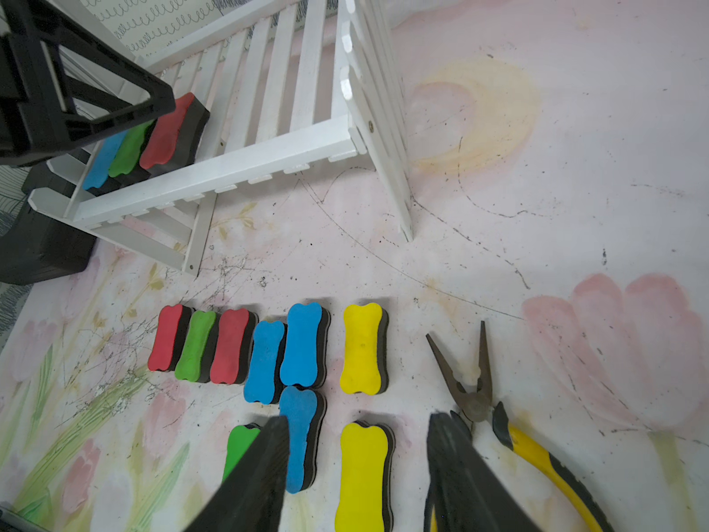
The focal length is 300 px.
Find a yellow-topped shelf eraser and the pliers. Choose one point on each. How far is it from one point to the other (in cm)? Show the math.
Yellow-topped shelf eraser: at (363, 514), depth ~ 21.1 cm
Pliers: at (475, 401), depth ~ 21.7 cm
Offset in the image plane ~ 10.9 cm
Depth offset = 21.7 - 21.1 = 0.6 cm
Distance = sqrt(offset in the image plane**2 + depth offset**2) = sqrt(10.9**2 + 0.6**2) = 10.9 cm
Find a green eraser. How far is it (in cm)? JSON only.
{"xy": [245, 433], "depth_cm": 26.6}
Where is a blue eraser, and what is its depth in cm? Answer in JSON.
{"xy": [262, 386], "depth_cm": 27.8}
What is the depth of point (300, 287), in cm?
32.7
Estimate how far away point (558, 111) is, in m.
0.288
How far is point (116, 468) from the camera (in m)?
0.331
